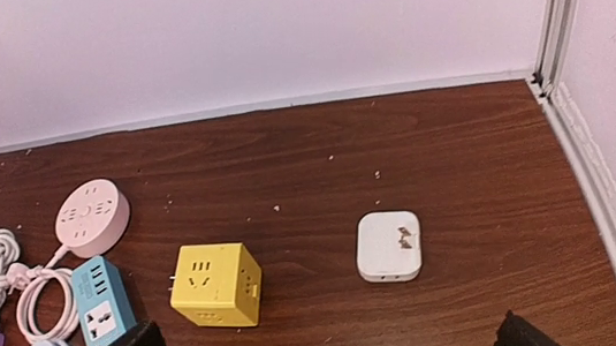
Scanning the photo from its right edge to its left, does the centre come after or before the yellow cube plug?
before
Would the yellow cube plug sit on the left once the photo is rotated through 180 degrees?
no
